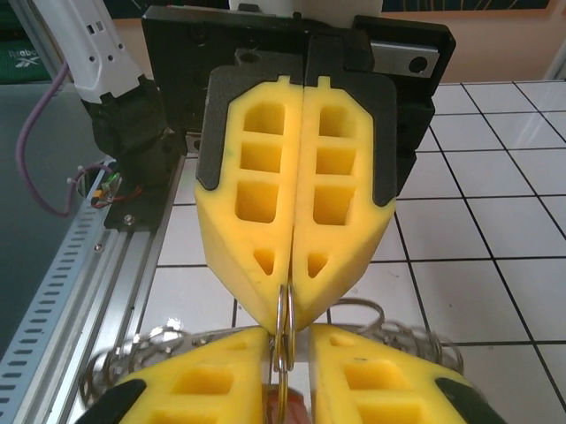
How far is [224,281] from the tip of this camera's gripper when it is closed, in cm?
2.5

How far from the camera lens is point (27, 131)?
0.35 meters

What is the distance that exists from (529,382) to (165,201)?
0.46 metres

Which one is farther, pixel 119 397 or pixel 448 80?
pixel 448 80

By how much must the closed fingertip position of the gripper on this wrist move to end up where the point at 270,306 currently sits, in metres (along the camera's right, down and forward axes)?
(-0.005, -0.014, -0.014)

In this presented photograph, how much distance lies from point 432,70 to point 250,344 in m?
0.11

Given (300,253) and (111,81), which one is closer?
(300,253)

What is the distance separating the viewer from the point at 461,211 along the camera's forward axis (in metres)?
0.46

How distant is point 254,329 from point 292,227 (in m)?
0.03

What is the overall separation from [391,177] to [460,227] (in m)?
0.41

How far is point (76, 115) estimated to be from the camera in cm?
63.0

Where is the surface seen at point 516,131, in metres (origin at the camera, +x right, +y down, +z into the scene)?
(0.383, -0.139, 0.568)

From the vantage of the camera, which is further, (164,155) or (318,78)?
(164,155)

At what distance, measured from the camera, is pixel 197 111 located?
0.425 ft

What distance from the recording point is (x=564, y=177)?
0.49 m

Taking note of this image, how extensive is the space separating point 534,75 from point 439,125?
1.077 feet

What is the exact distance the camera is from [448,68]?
0.71 meters

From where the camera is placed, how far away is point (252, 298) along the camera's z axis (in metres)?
0.08

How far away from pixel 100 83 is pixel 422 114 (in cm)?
35.6

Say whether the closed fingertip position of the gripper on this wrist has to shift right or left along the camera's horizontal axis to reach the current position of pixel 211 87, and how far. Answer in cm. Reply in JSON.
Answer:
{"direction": "left", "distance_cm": 2.1}

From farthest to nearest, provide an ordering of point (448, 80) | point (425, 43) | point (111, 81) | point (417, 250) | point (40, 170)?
point (448, 80), point (40, 170), point (417, 250), point (111, 81), point (425, 43)

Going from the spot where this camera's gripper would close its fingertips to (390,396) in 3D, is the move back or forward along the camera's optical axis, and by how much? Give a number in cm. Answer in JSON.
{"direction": "back", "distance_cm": 3.5}

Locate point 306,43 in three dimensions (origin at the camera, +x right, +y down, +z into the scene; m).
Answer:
(0.007, -0.054, 0.108)

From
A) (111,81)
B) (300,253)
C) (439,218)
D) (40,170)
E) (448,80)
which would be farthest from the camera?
(448,80)

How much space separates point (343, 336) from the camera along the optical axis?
0.08 metres

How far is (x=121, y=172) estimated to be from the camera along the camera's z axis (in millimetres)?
470

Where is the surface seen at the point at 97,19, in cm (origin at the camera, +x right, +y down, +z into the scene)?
(-18.4, -19.5, 34.3)
